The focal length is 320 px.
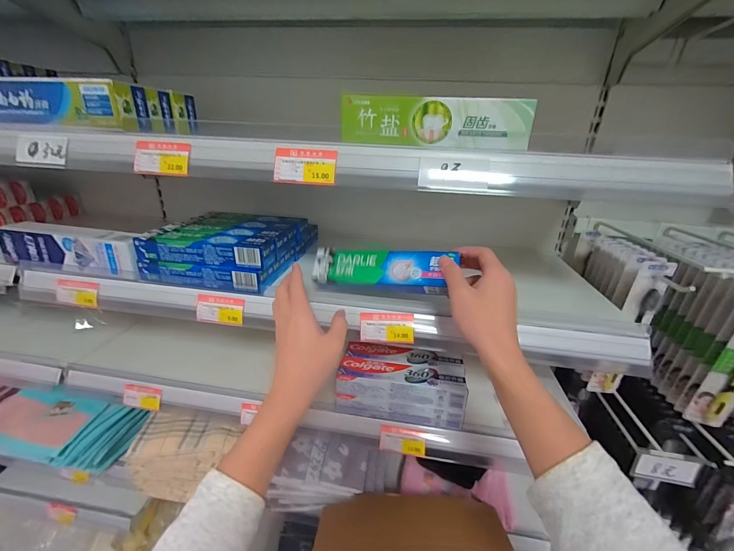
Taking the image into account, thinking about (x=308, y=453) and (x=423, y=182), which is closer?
(x=423, y=182)

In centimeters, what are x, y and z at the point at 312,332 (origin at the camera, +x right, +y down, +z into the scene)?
(-5.6, 5.9, 33.2)

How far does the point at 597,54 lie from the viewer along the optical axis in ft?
1.814

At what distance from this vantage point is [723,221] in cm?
58.8

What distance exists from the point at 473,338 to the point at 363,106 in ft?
0.901

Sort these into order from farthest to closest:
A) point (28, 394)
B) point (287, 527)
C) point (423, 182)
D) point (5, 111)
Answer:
1. point (287, 527)
2. point (28, 394)
3. point (5, 111)
4. point (423, 182)

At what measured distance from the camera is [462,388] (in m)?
0.475

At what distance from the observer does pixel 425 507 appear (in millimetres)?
509

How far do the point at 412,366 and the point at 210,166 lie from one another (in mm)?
401

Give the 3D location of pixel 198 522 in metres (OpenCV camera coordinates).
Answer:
(-0.134, 0.197, 0.257)

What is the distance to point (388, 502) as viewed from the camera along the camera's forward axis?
0.520m

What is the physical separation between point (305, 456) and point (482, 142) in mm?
577

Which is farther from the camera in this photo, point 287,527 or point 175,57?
point 287,527

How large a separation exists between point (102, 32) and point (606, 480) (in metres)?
0.953

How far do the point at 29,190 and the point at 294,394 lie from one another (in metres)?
0.791

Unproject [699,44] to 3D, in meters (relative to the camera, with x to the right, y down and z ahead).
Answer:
(0.493, -0.342, 0.478)

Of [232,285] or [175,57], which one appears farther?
[175,57]

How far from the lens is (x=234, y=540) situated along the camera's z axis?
0.263m

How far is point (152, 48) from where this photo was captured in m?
0.657

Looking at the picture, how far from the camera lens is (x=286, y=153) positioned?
0.355 m

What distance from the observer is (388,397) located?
490mm

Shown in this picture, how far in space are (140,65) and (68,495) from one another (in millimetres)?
1109

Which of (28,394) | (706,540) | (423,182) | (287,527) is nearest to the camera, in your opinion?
(423,182)
